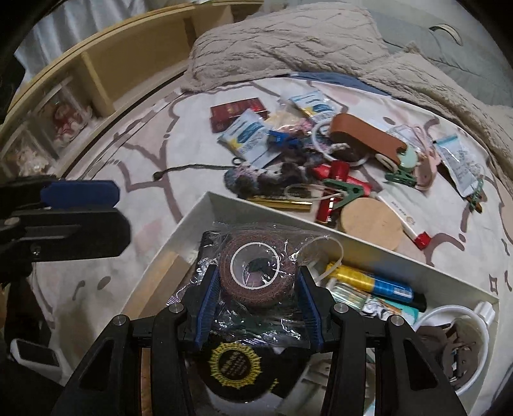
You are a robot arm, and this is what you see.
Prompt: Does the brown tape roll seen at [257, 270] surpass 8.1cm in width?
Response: No

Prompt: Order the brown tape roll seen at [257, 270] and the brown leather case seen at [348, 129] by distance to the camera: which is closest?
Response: The brown tape roll is closest.

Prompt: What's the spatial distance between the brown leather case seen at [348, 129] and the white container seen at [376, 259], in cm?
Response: I'd say 16.6cm.

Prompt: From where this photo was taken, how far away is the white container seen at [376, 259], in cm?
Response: 12.4cm.

